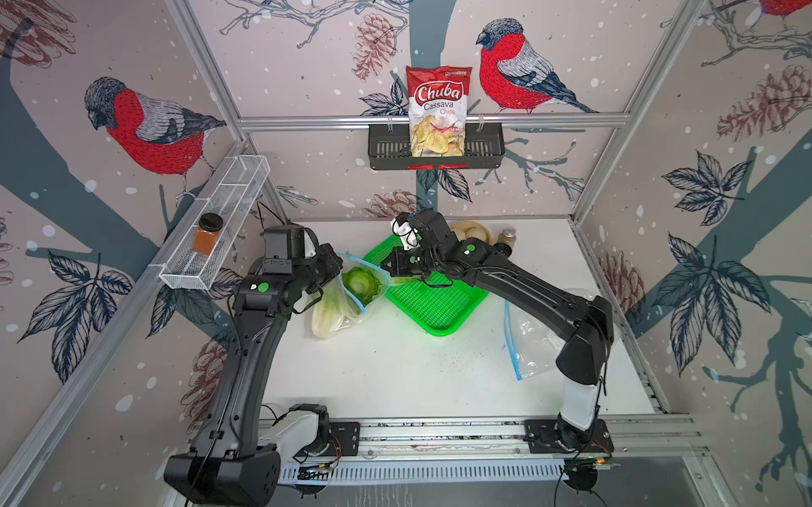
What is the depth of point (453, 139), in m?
0.88
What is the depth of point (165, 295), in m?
0.70
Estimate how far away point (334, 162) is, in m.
1.10
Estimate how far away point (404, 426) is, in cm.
77.8
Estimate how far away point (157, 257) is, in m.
0.65
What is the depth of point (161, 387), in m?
0.66
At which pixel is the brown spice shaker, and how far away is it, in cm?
(508, 236), 104.4 cm
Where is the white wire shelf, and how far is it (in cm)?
(229, 193), 87.2 cm
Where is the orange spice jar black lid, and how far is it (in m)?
(207, 232), 0.665 m
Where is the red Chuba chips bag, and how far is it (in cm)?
(438, 97), 86.2 cm
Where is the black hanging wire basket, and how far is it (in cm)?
(389, 145), 96.6 cm
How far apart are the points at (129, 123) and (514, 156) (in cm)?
105.7
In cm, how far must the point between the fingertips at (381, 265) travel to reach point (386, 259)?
3.2
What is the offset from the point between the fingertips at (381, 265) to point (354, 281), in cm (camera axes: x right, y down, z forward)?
-7.8, 4.7, 6.1
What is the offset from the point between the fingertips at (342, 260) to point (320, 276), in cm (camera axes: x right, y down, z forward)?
-1.4, 2.7, -12.1
